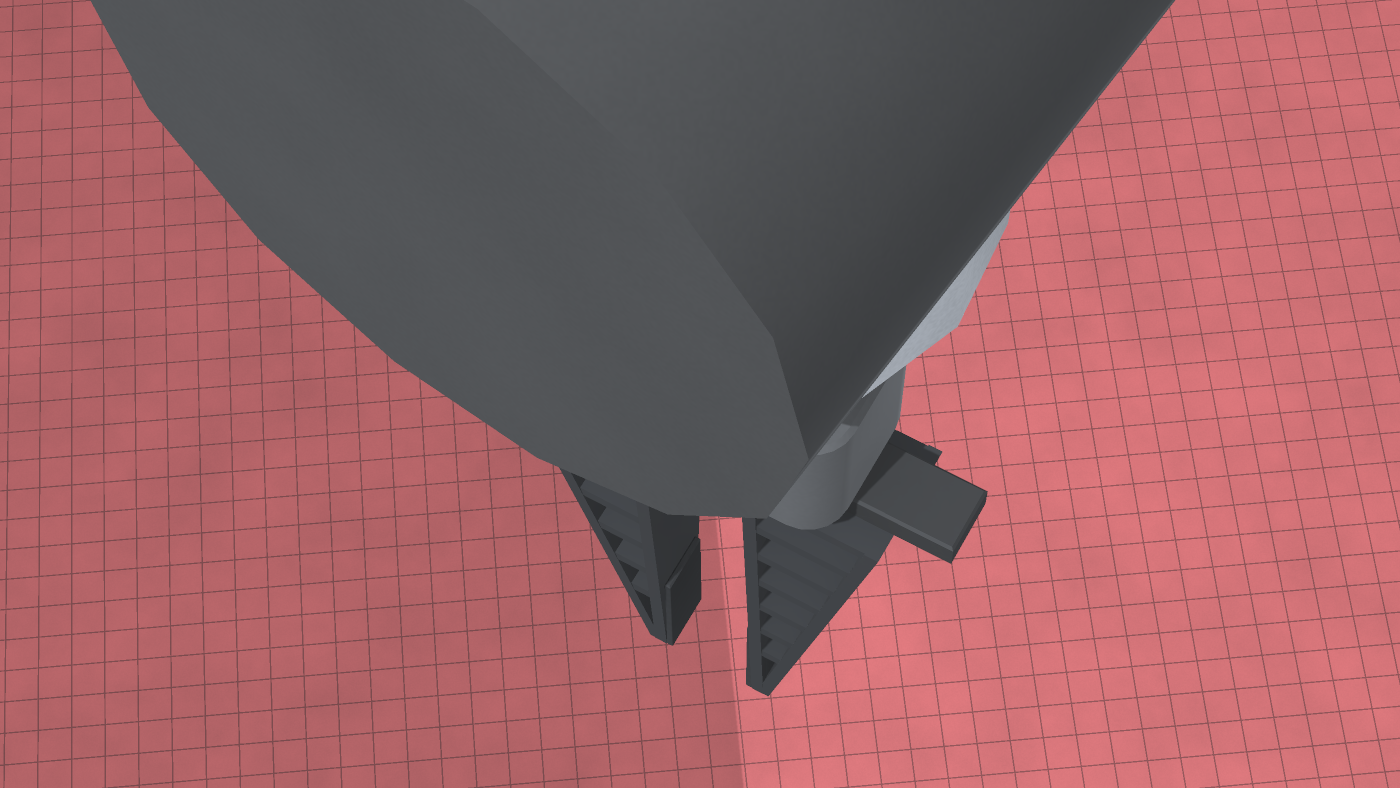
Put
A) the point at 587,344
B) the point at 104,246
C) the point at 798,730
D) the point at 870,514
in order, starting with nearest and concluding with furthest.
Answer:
1. the point at 587,344
2. the point at 870,514
3. the point at 798,730
4. the point at 104,246

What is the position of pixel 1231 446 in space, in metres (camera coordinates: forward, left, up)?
(1.752, -0.319, -0.032)

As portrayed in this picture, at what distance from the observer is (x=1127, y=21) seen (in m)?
0.347

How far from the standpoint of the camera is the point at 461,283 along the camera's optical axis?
0.355 metres

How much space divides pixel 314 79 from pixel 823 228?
0.211 feet

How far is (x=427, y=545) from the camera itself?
1723 mm

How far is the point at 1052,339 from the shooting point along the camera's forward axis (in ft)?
5.851

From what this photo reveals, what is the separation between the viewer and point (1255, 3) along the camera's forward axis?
1.890 metres

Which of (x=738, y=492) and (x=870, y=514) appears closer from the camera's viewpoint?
(x=738, y=492)

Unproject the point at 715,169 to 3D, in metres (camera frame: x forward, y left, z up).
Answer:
(0.300, -0.002, 0.023)

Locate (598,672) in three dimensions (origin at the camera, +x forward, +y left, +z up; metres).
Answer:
(1.689, 0.059, -0.161)

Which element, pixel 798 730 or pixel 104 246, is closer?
pixel 798 730

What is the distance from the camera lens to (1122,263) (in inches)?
71.12

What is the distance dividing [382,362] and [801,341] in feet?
4.841

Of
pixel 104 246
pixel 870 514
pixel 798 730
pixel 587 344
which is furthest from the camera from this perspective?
pixel 104 246

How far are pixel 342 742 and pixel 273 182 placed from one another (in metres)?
1.329

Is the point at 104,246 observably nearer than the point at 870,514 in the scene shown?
No

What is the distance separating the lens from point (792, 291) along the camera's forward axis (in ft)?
1.015

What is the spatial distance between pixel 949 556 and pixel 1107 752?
1.215 metres

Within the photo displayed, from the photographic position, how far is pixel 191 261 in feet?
5.925

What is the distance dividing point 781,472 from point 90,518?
144.4 cm

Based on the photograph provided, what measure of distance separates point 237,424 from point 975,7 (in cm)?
147.1

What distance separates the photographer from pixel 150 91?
14.64 inches
